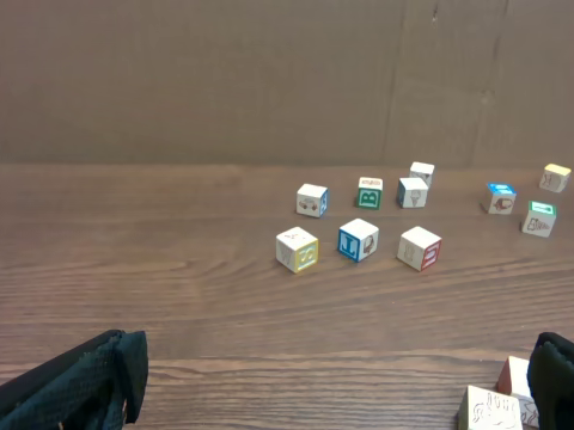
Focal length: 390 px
[request] Looking at this photo, would you say the spot at (105, 93) is nearer to the camera than the spot at (262, 357)?
1) Yes
2) No
[reply] 2
[request] How far into the scene is the spot at (11, 170), counting from the camera?
1) 97.8 cm
2) 60.3 cm
[reply] 2
[request] At what distance from the camera does the spot at (366, 92) appear?
1) 57.3 cm
2) 37.7 cm
[reply] 1
